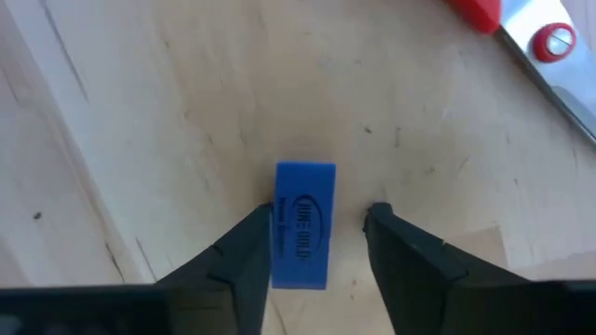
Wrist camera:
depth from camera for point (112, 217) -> 102mm.
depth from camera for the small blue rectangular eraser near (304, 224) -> 92mm.
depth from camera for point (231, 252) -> 70mm.
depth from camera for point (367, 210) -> 97mm.
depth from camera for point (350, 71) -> 87mm.
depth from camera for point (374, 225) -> 96mm.
